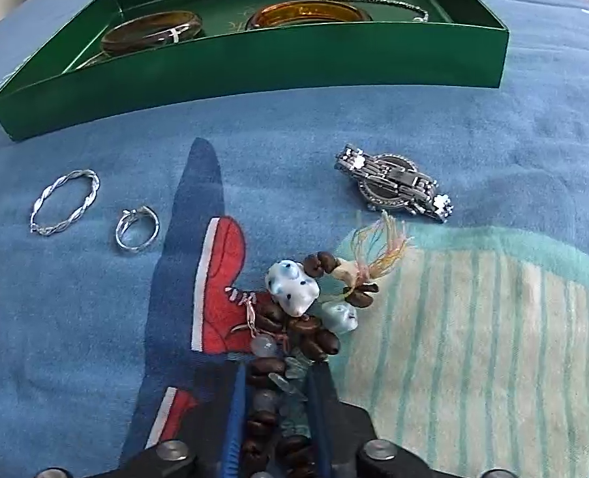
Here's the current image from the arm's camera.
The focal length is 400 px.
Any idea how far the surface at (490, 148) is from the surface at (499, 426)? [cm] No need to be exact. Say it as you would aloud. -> Eleven centimetres
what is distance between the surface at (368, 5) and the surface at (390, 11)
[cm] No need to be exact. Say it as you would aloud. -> Two centimetres
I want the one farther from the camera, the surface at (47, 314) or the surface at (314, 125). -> The surface at (314, 125)
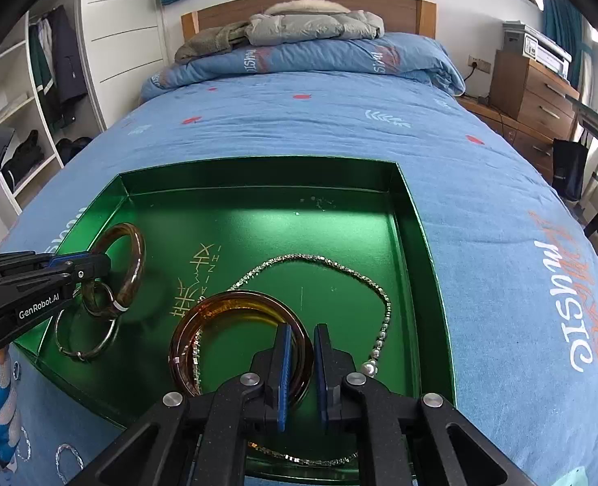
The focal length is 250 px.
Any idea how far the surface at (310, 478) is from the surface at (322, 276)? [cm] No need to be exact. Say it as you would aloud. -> Twelve centimetres
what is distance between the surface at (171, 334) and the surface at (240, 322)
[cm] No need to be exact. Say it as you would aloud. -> Five centimetres
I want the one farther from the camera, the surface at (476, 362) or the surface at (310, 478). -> The surface at (476, 362)
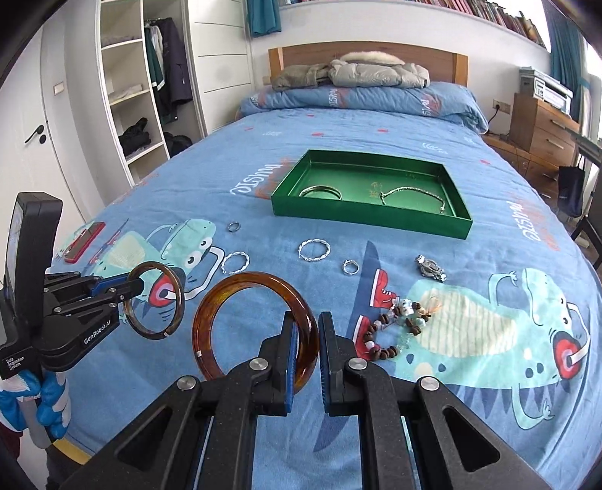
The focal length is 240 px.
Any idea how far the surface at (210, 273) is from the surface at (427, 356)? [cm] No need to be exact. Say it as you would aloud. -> Twenty-seven centimetres
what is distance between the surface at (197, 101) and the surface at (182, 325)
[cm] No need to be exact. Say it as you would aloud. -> One hundred sixty-four centimetres
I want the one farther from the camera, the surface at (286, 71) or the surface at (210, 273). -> The surface at (286, 71)
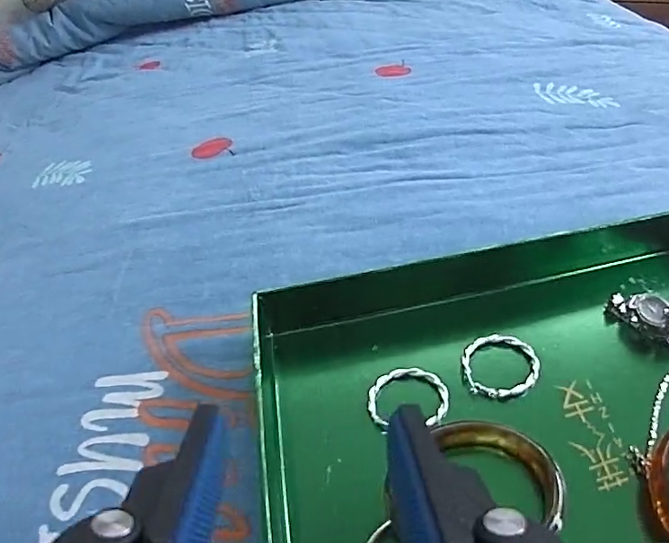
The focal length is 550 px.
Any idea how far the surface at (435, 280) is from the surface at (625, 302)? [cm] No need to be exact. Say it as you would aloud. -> Eleven centimetres
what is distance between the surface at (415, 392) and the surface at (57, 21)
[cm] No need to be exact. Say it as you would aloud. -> One hundred seventeen centimetres
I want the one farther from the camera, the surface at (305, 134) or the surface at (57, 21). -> The surface at (57, 21)
